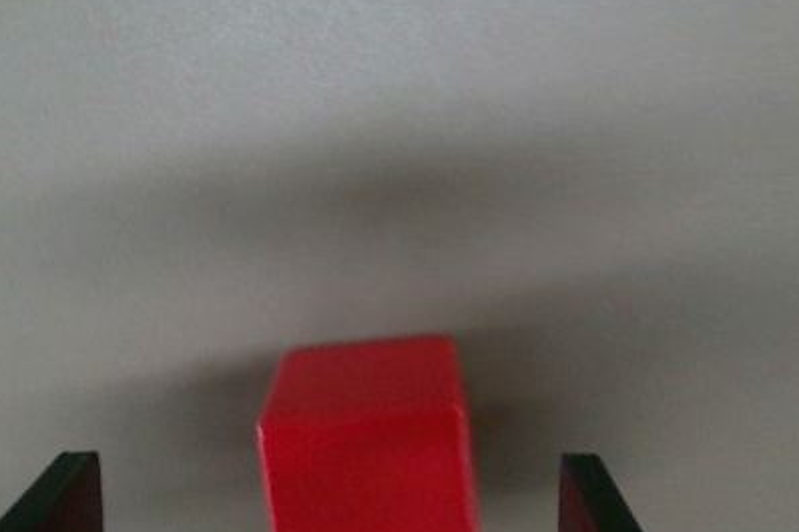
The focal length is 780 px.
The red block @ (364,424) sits 0.7 in from the gripper's fingertips.
